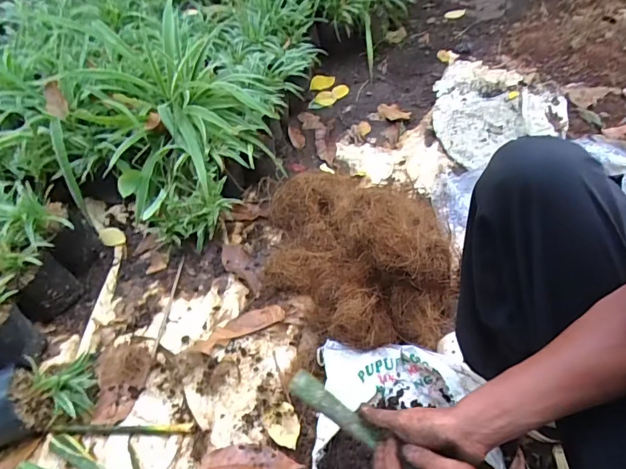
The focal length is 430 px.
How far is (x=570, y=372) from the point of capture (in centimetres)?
36.4

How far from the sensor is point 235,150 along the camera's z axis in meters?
0.997

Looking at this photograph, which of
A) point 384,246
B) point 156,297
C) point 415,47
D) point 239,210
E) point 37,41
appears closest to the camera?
point 384,246

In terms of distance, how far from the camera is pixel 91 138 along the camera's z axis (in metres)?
1.035

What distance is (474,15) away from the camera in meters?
1.629

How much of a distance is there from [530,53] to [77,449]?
62.31 inches

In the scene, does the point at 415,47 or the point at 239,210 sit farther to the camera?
the point at 415,47

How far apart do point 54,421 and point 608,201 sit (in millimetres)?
893

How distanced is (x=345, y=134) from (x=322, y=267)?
522mm

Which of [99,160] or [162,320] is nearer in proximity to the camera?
[162,320]

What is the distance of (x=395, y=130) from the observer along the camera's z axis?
118.4cm

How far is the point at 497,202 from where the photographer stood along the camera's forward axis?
16.08 inches

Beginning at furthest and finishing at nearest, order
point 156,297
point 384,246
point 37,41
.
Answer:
1. point 37,41
2. point 156,297
3. point 384,246

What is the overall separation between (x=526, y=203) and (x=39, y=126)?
3.425 ft

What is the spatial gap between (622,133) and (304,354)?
38.05 inches

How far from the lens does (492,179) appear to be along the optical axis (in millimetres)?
409

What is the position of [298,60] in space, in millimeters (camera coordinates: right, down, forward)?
(-32, -466, 1190)

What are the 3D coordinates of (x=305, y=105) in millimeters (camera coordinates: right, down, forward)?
(-16, -395, 1353)

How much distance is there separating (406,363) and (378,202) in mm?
341

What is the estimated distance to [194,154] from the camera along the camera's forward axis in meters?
0.951

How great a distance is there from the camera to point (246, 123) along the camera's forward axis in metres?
1.043

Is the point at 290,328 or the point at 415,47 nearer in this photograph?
the point at 290,328

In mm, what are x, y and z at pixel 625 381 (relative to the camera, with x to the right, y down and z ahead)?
(273, 129, 339)
